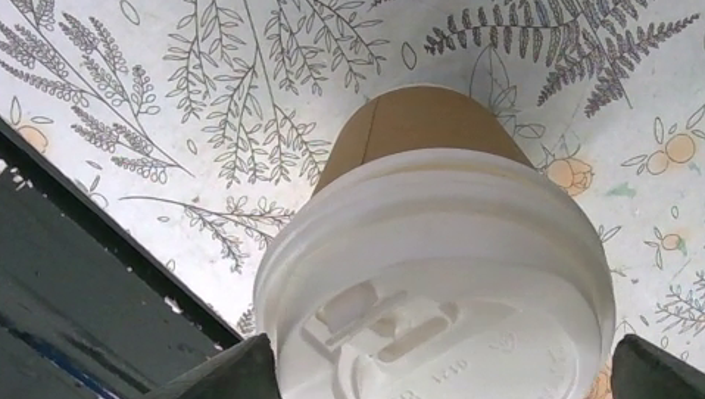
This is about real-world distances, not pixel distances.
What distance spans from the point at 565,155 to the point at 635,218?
0.142 feet

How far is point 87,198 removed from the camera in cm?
25.4

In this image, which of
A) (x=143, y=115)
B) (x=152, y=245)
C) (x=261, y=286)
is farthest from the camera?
(x=152, y=245)

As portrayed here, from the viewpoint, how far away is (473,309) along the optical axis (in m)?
0.133

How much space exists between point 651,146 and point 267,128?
0.144 metres

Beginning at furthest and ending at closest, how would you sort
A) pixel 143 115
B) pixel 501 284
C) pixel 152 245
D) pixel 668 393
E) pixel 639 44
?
pixel 152 245 → pixel 143 115 → pixel 639 44 → pixel 501 284 → pixel 668 393

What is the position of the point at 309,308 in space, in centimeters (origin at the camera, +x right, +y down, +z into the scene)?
(-0.9, 2.3, 13.5)

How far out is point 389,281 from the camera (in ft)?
0.424

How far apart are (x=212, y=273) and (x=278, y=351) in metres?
0.129

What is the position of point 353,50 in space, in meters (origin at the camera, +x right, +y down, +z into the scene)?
(0.001, -0.050, 0.223)

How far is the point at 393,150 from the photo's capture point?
0.158 meters

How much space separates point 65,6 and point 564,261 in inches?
6.97

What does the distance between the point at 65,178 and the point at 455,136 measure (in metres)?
0.154

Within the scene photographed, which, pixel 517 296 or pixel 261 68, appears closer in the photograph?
pixel 517 296

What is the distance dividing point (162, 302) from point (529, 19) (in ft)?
0.599

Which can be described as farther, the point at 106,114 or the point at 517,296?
the point at 106,114

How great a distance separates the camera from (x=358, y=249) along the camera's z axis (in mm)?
132

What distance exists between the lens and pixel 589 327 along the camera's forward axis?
13.6 centimetres

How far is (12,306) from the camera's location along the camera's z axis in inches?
10.90

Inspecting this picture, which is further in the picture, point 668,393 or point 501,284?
point 501,284

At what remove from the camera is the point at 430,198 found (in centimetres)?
13.3

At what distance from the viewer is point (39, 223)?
0.259 m

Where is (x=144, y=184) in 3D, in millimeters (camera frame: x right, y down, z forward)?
(-75, -5, 250)
